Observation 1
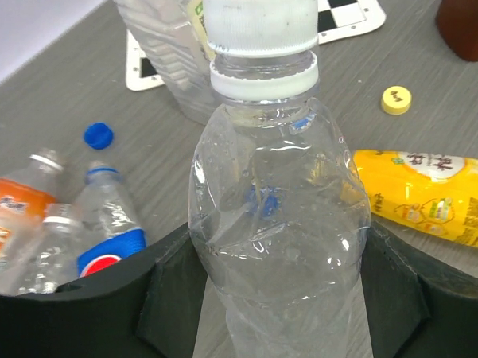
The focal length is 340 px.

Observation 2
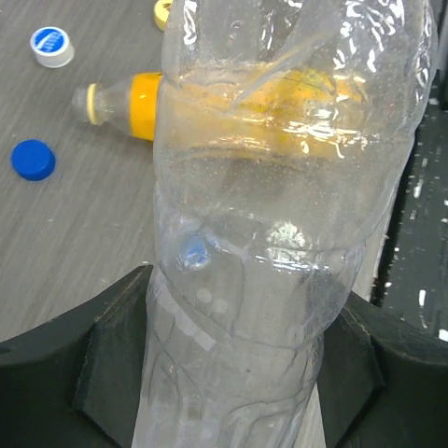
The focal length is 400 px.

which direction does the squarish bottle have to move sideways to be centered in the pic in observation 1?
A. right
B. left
A
